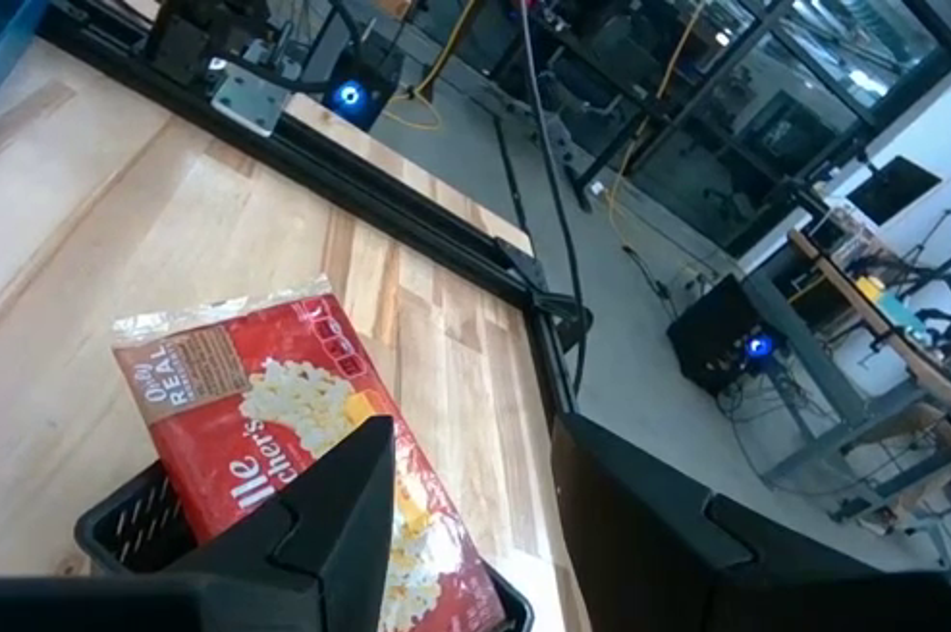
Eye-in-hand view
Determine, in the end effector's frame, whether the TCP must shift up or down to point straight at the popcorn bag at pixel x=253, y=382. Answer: Shift down.
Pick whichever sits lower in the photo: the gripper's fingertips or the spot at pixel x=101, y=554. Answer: The spot at pixel x=101, y=554 is lower in the photo.
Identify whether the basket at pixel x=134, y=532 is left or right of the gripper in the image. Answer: Easy: left.
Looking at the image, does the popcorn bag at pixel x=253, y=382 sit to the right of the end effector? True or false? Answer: false
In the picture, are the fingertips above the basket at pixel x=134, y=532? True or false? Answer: True.
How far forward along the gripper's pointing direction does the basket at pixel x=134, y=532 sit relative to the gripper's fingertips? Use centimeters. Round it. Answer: 8 cm or so.
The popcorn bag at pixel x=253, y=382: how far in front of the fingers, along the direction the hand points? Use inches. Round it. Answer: Close to 5 in.
